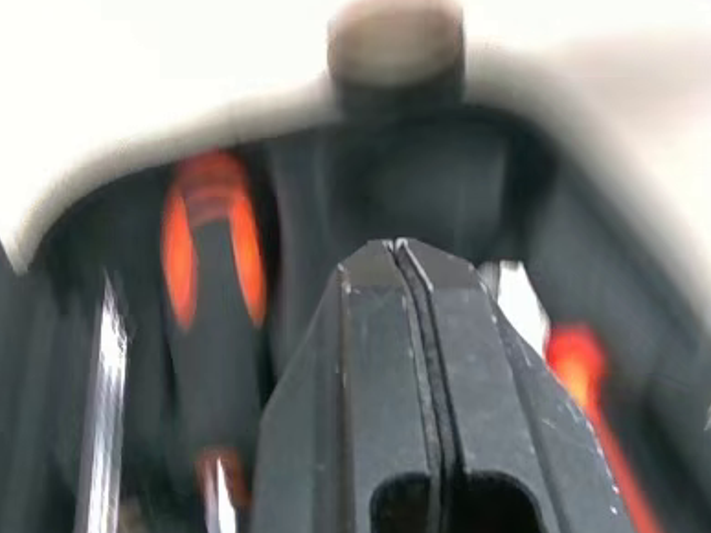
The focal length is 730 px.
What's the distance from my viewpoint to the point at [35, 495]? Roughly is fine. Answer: 13 cm or so.
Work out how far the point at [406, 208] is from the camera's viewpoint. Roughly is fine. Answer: Looks like 17 cm.
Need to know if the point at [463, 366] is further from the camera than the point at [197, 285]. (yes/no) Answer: no
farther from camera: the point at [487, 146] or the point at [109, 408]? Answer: The point at [487, 146] is more distant.
